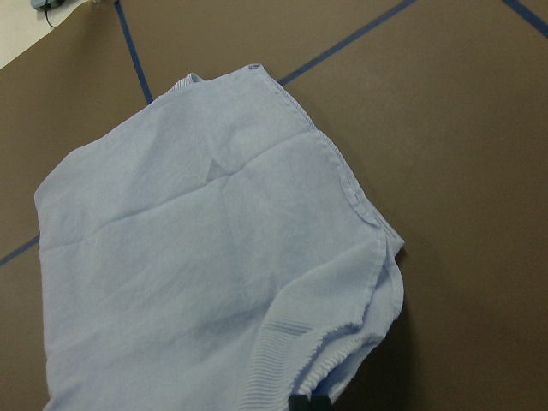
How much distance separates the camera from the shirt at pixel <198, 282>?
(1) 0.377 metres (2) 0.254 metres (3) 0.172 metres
1
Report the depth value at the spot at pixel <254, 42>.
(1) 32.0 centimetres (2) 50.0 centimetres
2
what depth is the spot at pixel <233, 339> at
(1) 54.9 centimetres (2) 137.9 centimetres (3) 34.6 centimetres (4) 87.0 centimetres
3
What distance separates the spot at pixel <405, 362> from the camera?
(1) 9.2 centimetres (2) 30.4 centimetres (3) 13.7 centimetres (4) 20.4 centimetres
2
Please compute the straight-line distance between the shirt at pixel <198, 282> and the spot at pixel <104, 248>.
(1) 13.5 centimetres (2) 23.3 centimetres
1
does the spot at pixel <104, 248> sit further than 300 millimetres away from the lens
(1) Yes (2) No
1
